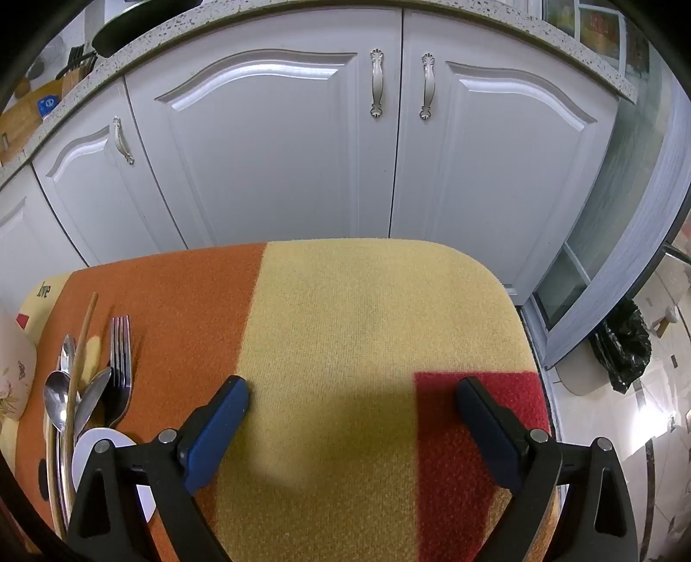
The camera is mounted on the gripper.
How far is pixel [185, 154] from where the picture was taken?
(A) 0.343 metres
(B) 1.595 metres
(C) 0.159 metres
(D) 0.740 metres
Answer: (A)
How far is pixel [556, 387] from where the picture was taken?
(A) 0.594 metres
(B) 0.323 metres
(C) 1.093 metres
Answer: (A)
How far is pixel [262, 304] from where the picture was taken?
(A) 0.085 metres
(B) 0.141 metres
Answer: (B)
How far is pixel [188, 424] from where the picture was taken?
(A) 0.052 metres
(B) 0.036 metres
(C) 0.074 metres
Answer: (C)
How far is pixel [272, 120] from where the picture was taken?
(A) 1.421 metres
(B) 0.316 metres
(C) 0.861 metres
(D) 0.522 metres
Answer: (B)
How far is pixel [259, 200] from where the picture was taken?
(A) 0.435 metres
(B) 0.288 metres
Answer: (A)
